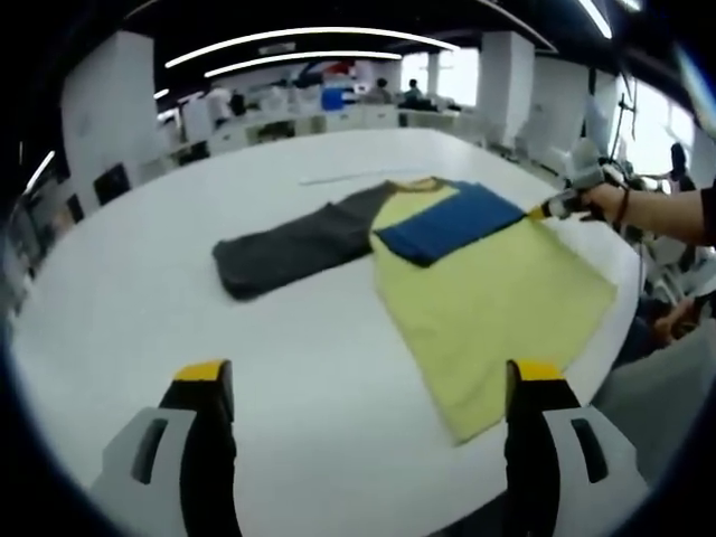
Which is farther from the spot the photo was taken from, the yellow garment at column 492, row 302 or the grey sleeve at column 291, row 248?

the grey sleeve

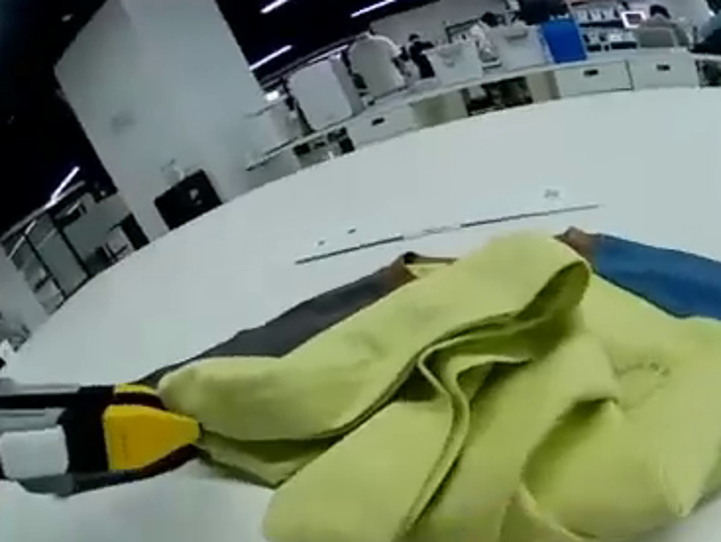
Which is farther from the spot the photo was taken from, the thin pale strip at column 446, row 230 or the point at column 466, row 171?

the point at column 466, row 171

